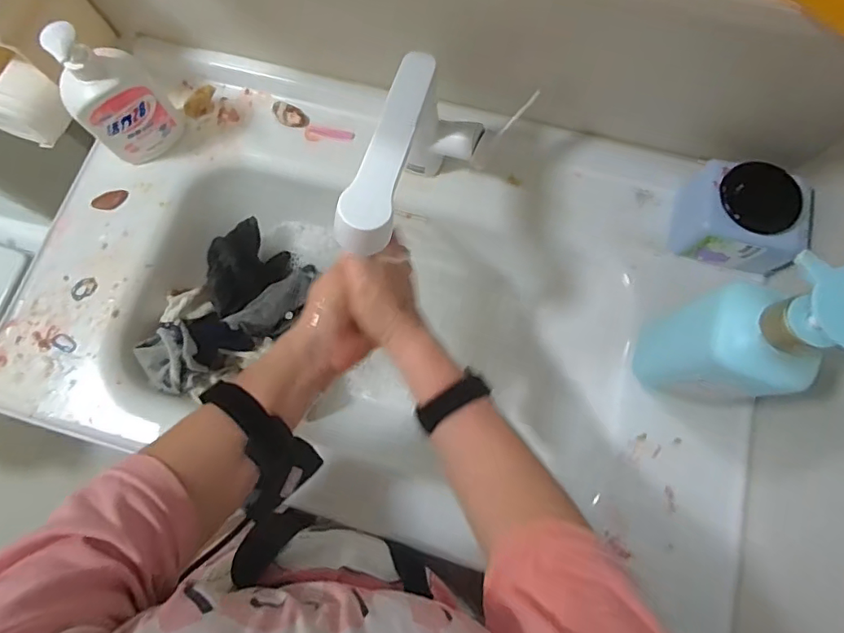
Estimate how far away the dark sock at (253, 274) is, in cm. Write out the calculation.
Edge pixels: (214, 308), (289, 253)
True span ≈ 11.9 cm
Span in the image = √((289 − 214)² + (308 − 253)²) = 93 px
Focal length ≈ 520 px
Distance from the camera = focal length × true span ÷ span in the image = 520 × 11.9 ÷ 93 = 66.5 cm
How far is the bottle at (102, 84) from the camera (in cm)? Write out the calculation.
Edge pixels: (44, 27), (168, 151)
True span ≈ 19.0 cm
Span in the image = √((168 − 44)² + (151 − 27)²) = 175 px
Distance from the camera = focal length × true span ÷ span in the image = 520 × 19.0 ÷ 175 = 56.5 cm
